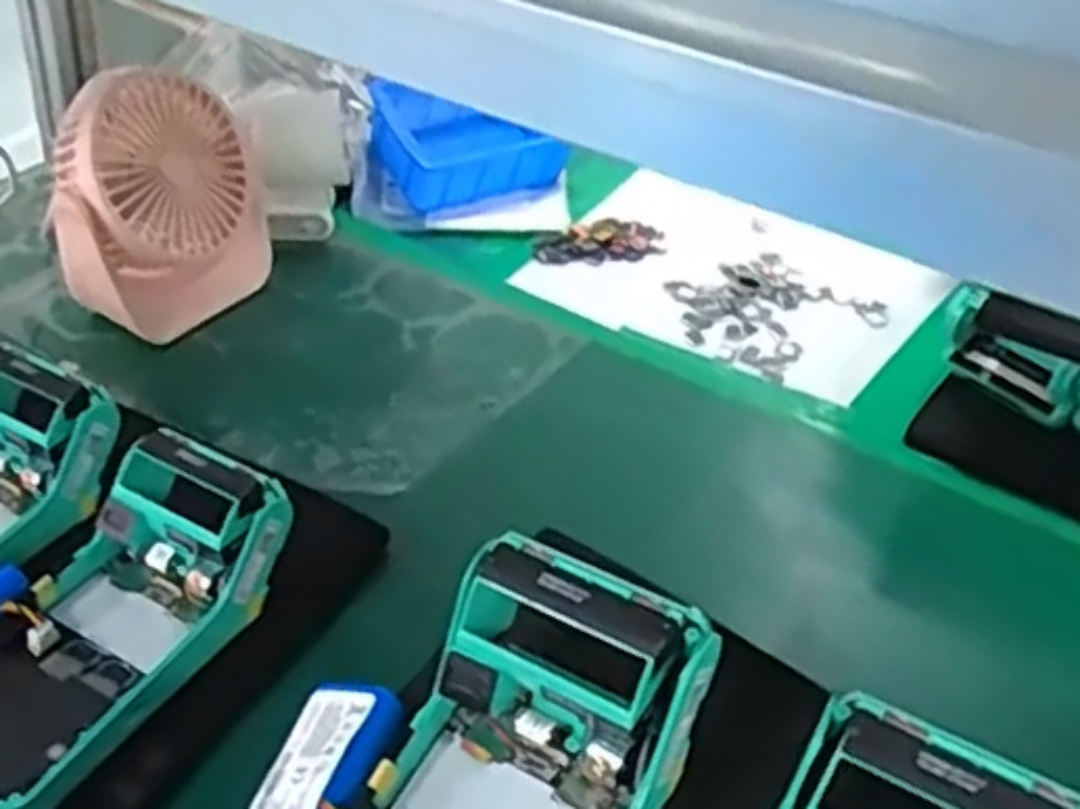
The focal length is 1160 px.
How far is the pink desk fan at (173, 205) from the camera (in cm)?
68.6
